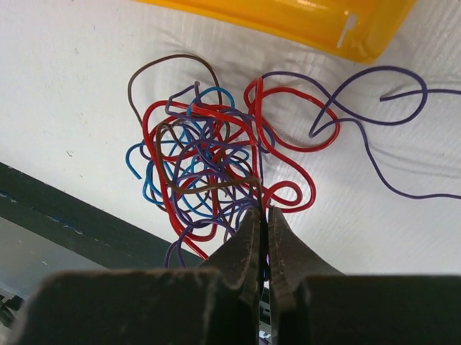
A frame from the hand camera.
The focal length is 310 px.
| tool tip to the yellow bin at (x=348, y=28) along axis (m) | 0.025 |
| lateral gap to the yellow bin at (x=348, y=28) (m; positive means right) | 0.030 |
